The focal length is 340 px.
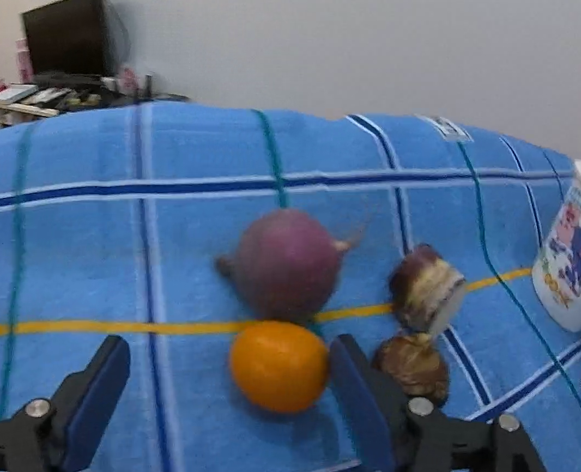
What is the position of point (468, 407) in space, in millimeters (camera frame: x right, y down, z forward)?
(94, 82, 134)

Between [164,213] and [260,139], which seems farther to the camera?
[260,139]

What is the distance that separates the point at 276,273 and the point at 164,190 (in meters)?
0.083

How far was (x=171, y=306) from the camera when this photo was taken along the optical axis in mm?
155

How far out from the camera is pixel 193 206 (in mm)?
176

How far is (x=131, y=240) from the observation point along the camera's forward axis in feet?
0.540

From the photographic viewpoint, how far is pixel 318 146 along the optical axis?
0.202 m

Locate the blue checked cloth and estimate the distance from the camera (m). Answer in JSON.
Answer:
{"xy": [128, 252], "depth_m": 0.163}

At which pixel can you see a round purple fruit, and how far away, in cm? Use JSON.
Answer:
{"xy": [286, 262], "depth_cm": 13.8}

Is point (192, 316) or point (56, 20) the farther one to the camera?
point (56, 20)

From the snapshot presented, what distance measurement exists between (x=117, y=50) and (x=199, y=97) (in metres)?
0.517

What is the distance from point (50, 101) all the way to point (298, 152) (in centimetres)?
169.2

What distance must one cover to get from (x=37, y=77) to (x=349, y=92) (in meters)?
1.769

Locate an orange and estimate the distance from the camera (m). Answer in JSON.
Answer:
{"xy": [279, 366], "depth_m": 0.114}

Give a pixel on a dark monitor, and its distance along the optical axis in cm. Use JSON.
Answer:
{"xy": [68, 34], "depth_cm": 116.2}

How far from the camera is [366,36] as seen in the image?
0.925 metres

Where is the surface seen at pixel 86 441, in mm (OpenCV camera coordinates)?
(-49, 52, 60)

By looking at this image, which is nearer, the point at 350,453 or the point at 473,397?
the point at 350,453

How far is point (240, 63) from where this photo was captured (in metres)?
1.151

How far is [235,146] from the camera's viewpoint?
0.188m

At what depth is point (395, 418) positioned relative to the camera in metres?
0.073
